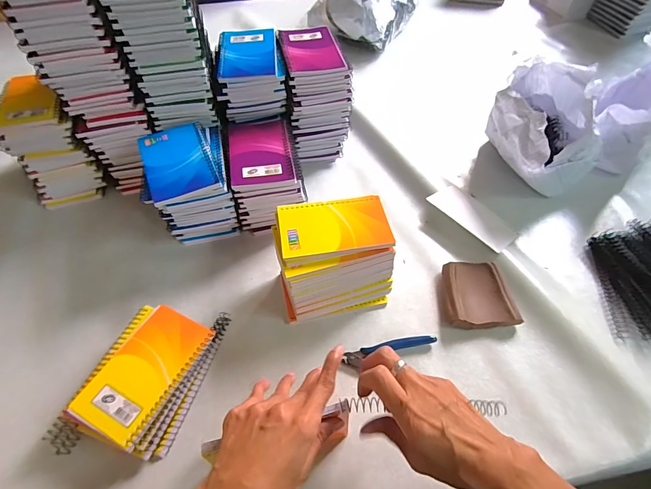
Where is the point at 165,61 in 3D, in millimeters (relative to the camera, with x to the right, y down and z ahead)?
(-206, -236, 469)

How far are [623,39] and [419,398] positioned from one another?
3.779ft

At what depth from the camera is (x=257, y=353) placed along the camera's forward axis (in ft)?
1.463

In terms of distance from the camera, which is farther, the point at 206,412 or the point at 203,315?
the point at 203,315

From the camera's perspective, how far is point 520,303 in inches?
18.73

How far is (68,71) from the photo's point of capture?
445 millimetres

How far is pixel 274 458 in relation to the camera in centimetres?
26.5

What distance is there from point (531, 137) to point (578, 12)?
31.53 inches

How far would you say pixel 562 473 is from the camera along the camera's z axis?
0.363m

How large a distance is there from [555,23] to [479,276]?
989mm

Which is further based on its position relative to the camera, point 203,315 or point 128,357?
point 203,315

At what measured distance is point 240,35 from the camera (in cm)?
57.3

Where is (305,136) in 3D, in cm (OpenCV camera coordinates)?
(-3.5, -18.1, 61.4)

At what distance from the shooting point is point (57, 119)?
0.499 m

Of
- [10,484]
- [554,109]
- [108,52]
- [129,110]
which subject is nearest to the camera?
[10,484]

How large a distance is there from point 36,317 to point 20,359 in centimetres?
5.4

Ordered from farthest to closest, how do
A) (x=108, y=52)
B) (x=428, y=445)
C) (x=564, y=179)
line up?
(x=564, y=179) → (x=108, y=52) → (x=428, y=445)

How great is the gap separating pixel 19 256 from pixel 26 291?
0.066m

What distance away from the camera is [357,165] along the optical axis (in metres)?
0.642

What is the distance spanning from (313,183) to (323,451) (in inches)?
15.97

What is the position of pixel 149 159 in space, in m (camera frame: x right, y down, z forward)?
(-0.232, -0.112, 0.481)

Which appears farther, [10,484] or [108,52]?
[108,52]

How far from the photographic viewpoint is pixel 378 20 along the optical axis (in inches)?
32.88
